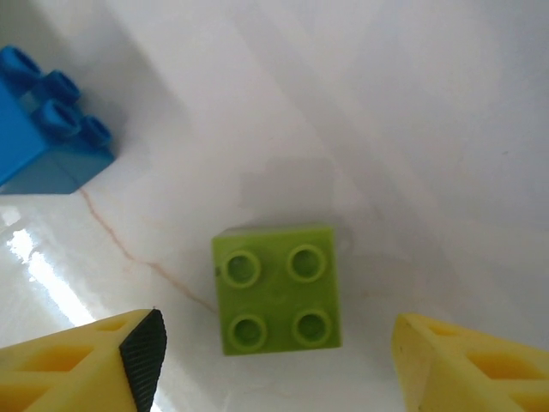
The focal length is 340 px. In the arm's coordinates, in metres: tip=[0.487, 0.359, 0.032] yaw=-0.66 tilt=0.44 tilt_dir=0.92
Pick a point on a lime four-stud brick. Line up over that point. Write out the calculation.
Lime four-stud brick: at (276, 287)
Spot straight below the gripper: (277, 326)
Error right in the picture ~ -0.001 m
Error up in the picture ~ 0.012 m
Picture right, in the arm's axes = (cos(yaw), sin(yaw)) = (cos(-0.66), sin(-0.66)) = (0.790, -0.613)
Picture up, in the arm's axes = (-sin(yaw), cos(yaw)) = (0.613, 0.790)
Move = error right * picture right + error up * picture up = -0.001 * (0.790, -0.613) + 0.012 * (0.613, 0.790) = (0.007, 0.010) m
Goal = tip + move = (0.487, 0.359) + (0.007, 0.010) = (0.494, 0.369) m
Distance to move = sqrt(0.007**2 + 0.010**2) = 0.012 m
Already lined up (within 0.02 m)? 0.012 < 0.02, so yes
